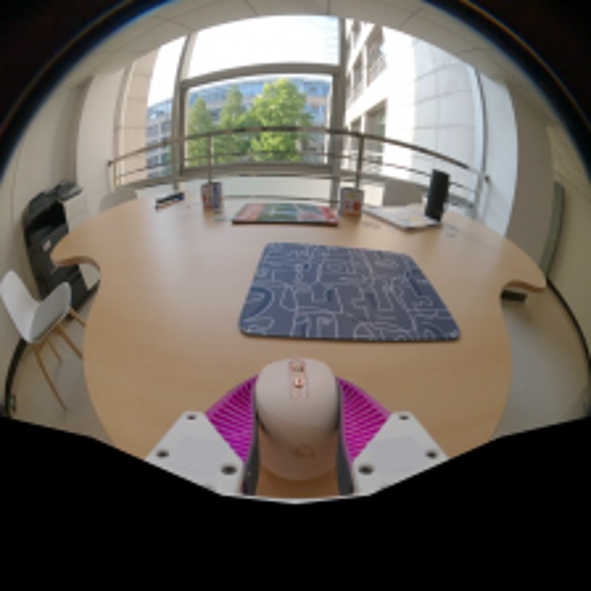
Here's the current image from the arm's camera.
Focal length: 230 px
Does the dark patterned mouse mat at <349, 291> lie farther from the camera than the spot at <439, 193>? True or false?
False
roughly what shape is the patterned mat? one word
rectangular
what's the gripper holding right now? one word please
mouse
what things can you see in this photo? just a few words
table, mouse, patterned mat, chair, window, trees
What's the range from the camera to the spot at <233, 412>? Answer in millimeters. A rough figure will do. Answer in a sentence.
The estimated depth of the spot at <233, 412> from the camera is 101 mm.
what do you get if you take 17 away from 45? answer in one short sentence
45 minus 17 is 28.
